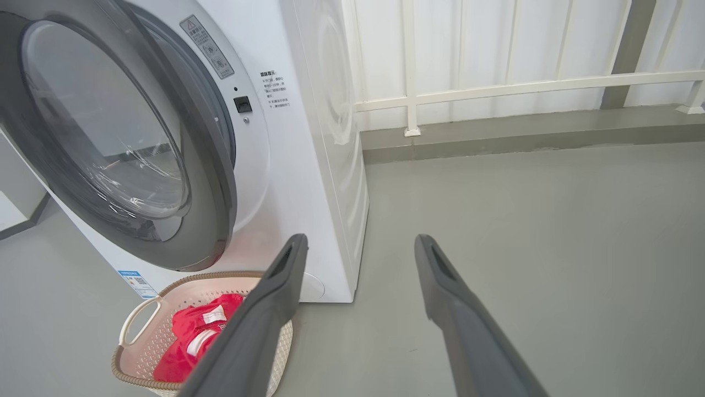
farther target (the white railing near column 495, row 87, the spot at column 296, row 187)	white railing near column 495, row 87
line length the spot at column 596, row 267 to the white railing near column 495, row 87 (meters)	0.851
distance from camera to the spot at column 402, row 199 (meters)	0.982
the spot at column 506, row 173 observed depth (meters)	1.006
farther from camera (the spot at column 527, row 155 vs the spot at column 266, row 183)	spot at column 527, row 155
